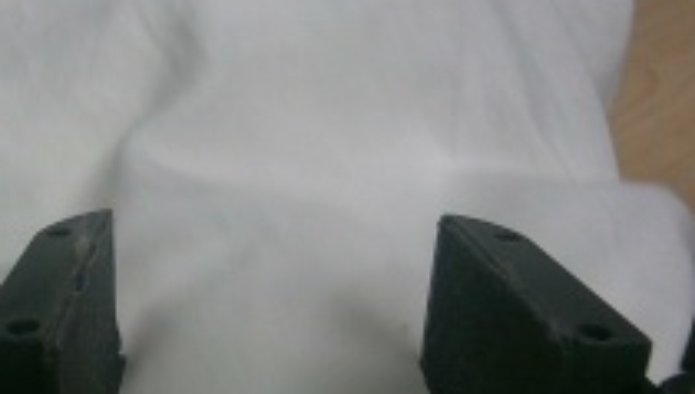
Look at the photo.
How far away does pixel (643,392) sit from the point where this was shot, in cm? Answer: 7.7 cm.
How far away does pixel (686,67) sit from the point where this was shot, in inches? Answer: 15.4 in.
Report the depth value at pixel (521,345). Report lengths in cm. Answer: 8.4 cm.
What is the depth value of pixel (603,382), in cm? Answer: 7.7 cm.
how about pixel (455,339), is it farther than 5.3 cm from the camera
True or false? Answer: True.
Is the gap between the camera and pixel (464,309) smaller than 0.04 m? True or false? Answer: False.
